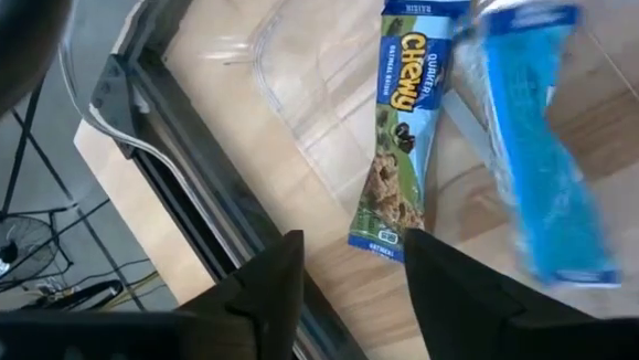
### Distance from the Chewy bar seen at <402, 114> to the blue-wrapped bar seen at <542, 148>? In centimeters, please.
6.0

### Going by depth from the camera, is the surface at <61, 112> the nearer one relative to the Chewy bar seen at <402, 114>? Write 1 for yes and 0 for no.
0

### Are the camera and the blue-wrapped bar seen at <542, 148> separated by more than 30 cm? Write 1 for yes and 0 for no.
0

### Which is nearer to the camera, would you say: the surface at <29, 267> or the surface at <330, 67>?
surface at <330, 67>

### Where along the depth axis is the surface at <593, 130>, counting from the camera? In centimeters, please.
14.7

